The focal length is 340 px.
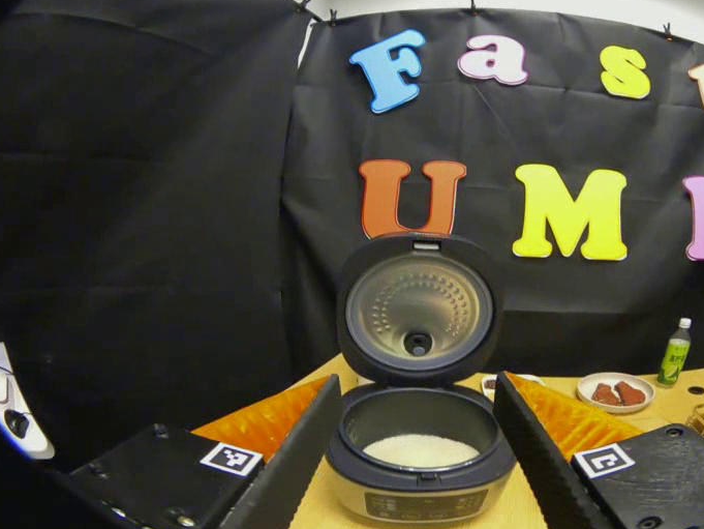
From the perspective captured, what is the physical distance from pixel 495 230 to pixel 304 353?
74.7cm

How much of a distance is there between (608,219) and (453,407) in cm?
74.8

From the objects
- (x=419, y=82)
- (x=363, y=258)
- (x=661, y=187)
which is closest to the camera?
(x=363, y=258)

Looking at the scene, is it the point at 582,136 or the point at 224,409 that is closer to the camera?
the point at 582,136

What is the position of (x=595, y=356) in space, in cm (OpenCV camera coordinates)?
(67.8, 32.9, 72.6)

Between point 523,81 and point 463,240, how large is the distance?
81.9 cm

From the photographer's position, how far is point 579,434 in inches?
3.01

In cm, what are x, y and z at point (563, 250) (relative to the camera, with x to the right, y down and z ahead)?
(57.5, -3.6, 76.6)

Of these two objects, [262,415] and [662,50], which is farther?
[662,50]

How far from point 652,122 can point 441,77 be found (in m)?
0.723

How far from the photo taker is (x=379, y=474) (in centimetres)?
26.9

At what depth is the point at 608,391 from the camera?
52.7 cm

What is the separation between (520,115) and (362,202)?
1.862 feet

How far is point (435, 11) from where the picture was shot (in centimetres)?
83.8

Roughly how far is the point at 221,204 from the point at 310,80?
58.3 cm

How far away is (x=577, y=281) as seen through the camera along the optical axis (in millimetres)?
750

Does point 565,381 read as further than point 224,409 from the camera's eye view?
No

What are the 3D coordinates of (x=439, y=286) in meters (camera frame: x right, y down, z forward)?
(0.107, 0.031, 0.394)

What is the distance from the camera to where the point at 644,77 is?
1.913ft

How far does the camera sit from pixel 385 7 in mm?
927

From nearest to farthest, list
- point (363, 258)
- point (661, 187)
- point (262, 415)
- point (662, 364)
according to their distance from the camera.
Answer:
point (262, 415), point (363, 258), point (662, 364), point (661, 187)

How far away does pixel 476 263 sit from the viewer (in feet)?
1.204

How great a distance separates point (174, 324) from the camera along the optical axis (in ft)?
2.633
